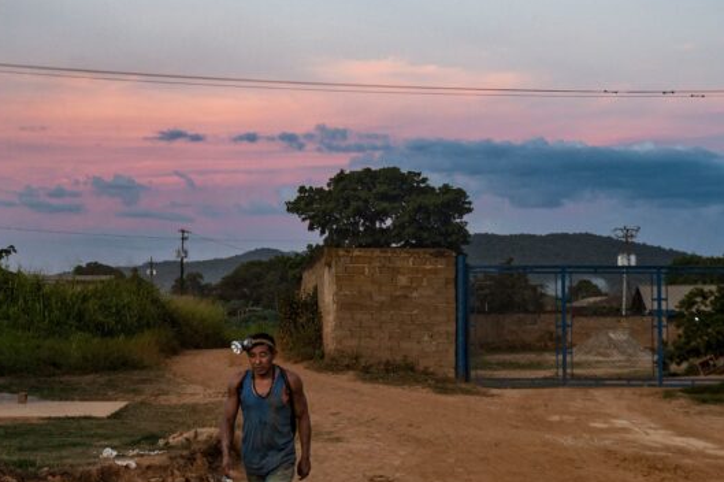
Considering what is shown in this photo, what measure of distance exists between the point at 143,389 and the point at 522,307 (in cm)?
3363

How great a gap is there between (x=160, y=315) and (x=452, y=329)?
1477cm

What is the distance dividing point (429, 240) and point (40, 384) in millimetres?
39208

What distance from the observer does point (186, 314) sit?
37213 mm

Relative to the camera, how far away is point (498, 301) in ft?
180

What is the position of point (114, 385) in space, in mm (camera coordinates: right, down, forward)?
(-5324, 3106, 24026)

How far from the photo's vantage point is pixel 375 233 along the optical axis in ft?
210

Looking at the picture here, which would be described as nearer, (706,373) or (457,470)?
(457,470)

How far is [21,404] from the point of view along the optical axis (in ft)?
63.5

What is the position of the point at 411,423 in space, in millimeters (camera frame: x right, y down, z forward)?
(740, 2755, 16931)

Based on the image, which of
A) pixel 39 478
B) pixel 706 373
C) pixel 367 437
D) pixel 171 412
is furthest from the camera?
pixel 706 373

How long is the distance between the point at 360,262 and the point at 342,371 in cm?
236

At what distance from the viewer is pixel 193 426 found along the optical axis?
54.0 ft

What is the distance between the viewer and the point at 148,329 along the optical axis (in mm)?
33542

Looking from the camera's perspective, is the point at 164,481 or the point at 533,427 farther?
the point at 533,427

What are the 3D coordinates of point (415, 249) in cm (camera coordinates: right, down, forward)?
(109, 19, 2298)

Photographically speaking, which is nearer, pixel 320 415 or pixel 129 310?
pixel 320 415

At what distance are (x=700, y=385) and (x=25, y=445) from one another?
13621mm

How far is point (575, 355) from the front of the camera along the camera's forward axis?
38.4 metres

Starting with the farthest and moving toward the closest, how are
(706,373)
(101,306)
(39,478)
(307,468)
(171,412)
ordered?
(101,306) > (706,373) > (171,412) > (39,478) > (307,468)

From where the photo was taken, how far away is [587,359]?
120ft

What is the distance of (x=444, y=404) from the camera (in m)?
19.5

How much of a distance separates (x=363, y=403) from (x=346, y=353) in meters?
4.30
